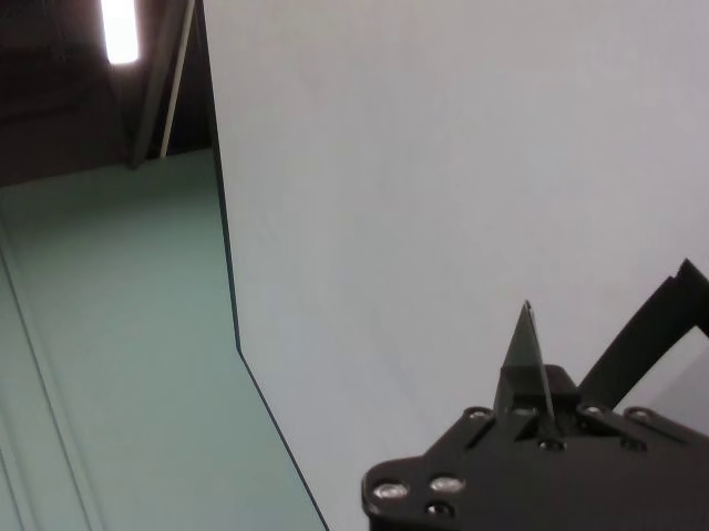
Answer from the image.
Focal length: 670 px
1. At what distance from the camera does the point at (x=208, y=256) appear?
176.0 cm
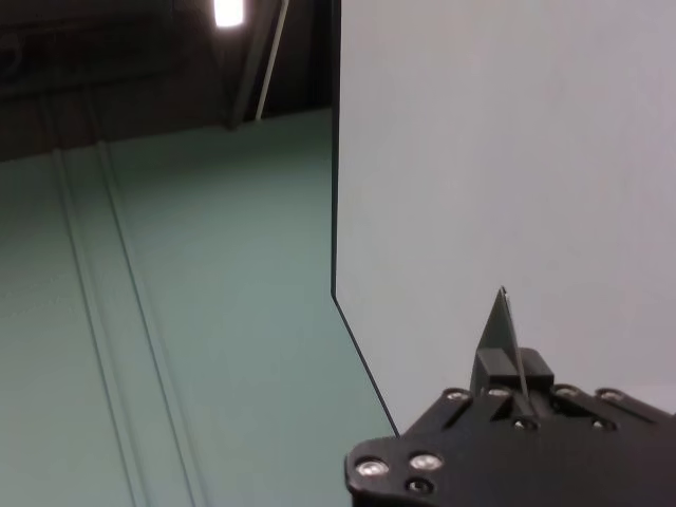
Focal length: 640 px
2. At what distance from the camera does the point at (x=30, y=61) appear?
184.9 cm
